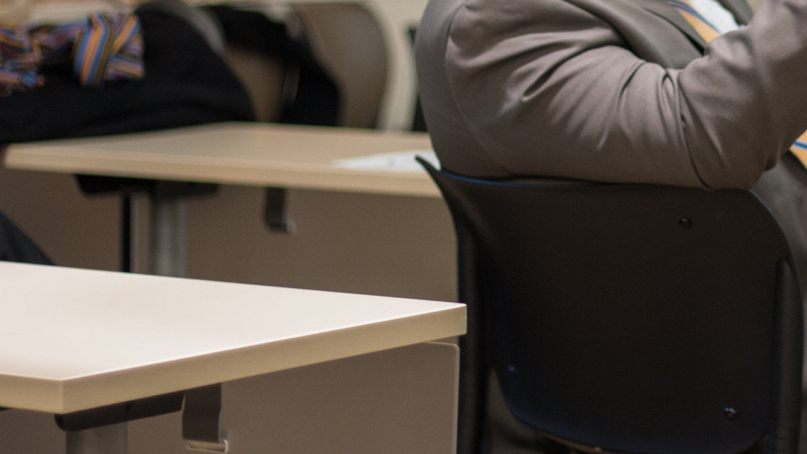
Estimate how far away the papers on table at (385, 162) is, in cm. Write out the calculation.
Opposite edges: (333, 165), (438, 159)
Real span ~ 15.1 cm
Span in pixels = sqrt((438 - 333)**2 + (165 - 159)**2) = 105 px
Focal length ~ 3050 px
Distance from the camera = focal length * real span / span in pixels = 3050 * 15.1 / 105 = 438.6 cm
